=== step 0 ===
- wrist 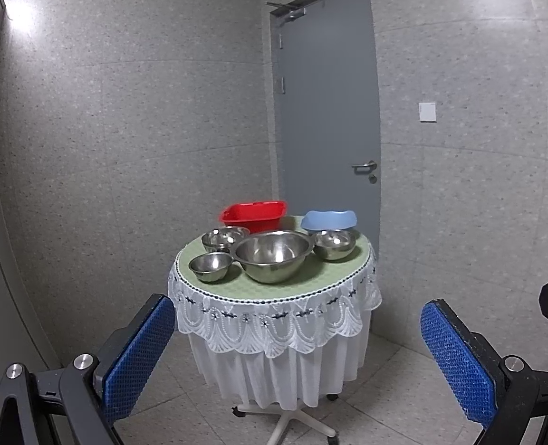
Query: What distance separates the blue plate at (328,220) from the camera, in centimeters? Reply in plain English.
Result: 99 cm, roughly.
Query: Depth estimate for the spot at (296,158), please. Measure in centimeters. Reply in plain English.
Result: About 202 cm from the camera.
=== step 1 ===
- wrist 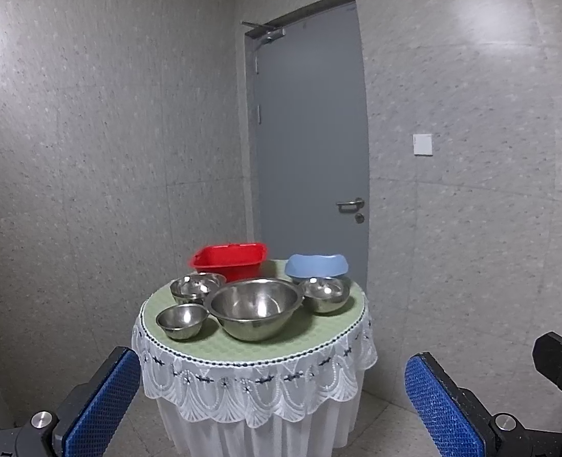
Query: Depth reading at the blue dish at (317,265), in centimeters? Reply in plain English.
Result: 94 cm from the camera.
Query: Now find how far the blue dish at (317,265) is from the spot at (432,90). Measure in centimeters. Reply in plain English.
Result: That's roughly 88 cm.
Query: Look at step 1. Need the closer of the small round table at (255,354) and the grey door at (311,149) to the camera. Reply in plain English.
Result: The small round table is closer to the camera.
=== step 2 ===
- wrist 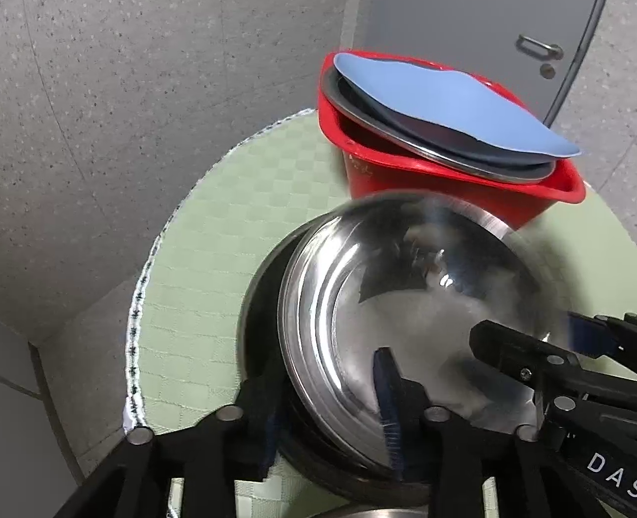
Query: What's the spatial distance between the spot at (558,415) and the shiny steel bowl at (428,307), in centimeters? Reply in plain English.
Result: It comes to 9 cm.
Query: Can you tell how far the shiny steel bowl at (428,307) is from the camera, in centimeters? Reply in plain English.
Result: Roughly 15 cm from the viewpoint.
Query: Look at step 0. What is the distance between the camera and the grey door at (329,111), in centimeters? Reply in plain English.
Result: Around 167 cm.
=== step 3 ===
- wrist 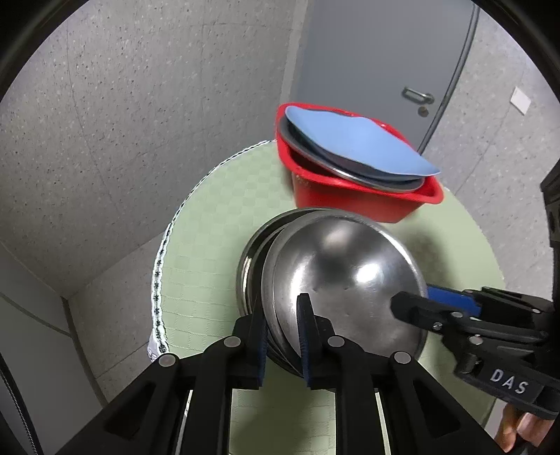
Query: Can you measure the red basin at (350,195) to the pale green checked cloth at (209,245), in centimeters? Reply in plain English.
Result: They're about 17 cm apart.
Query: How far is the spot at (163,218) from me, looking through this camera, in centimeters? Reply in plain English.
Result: I'd estimate 114 cm.
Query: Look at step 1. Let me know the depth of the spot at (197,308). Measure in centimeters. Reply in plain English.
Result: Its depth is about 67 cm.
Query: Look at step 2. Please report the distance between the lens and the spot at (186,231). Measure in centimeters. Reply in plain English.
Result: Looks like 23 cm.
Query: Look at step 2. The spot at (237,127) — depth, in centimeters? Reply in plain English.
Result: It's 103 cm away.
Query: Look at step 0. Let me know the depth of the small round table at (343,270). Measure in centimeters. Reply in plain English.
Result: It's 72 cm away.
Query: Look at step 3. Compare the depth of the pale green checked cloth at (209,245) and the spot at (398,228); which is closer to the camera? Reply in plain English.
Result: The pale green checked cloth at (209,245) is nearer.
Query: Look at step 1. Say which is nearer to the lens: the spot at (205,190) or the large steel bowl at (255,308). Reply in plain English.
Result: The large steel bowl at (255,308), I think.
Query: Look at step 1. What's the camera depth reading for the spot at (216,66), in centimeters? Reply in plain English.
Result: 183 cm or so.
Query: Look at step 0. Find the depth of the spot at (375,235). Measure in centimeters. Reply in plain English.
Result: 164 cm.
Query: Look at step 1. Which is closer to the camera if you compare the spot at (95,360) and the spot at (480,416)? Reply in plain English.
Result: It looks like the spot at (480,416) is nearer.
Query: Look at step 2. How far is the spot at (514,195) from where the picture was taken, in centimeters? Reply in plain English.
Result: Estimated at 20 cm.
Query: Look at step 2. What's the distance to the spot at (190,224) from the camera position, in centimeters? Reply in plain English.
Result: About 24 cm.
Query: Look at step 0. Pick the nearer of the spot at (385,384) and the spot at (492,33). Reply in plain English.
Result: Looks like the spot at (492,33).
